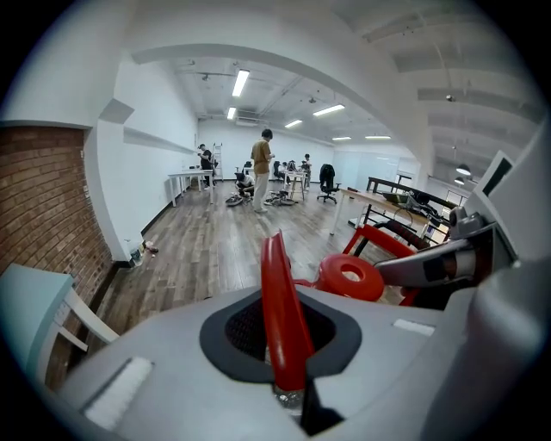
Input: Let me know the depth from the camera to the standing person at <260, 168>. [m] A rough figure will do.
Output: 2.2 m.
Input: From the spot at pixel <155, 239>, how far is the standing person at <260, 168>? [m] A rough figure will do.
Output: 2.0 m.
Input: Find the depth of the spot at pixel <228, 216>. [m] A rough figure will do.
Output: 2.3 m.
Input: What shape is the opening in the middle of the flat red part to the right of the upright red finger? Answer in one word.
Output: Round
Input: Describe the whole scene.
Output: A wide fisheye view shows a bright, white-walled room with a wood-look floor, tables, office chairs and several people toward the back. Part of the left wall is brick, and long lights hang from the ceiling. Grey and red parts of a device fill the foreground.
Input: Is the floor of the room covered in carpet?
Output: No, it has wood-look planks.
